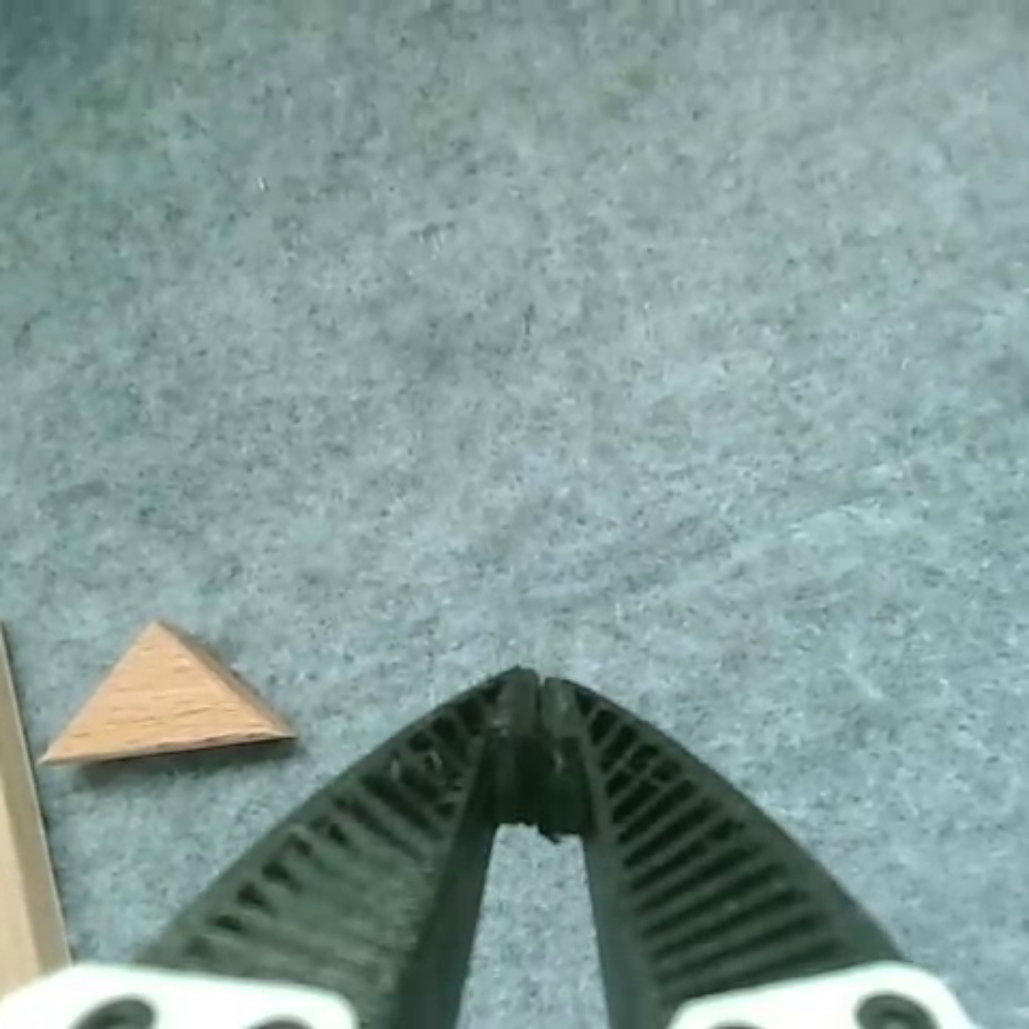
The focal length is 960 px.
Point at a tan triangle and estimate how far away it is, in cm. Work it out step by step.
Location: (166, 702)
Edges: (153, 622), (168, 750)
Size in the image = √((168 − 153)² + (750 − 622)²) = 129 px
Physical size ≈ 2.4 cm
Depth = focal length × physical size / size in the image = 960 × 2.4 / 129 = 17.9 cm
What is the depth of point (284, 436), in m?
0.200
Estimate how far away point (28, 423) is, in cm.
20.9
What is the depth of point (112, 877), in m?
0.183
